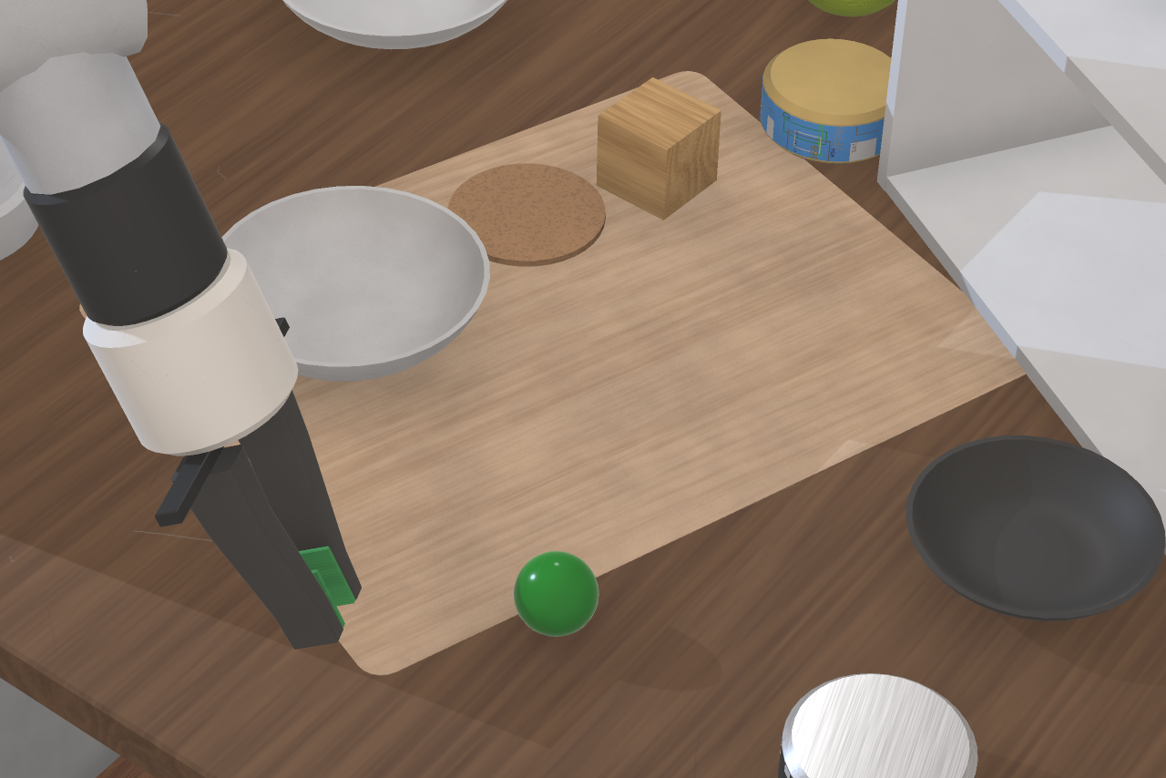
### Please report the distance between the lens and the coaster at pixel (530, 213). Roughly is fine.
1.4 metres.

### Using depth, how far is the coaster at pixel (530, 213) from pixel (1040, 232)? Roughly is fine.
0.3 metres.

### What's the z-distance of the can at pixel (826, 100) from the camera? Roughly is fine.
1.4 metres.

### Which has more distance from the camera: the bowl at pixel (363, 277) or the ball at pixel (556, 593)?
The bowl.

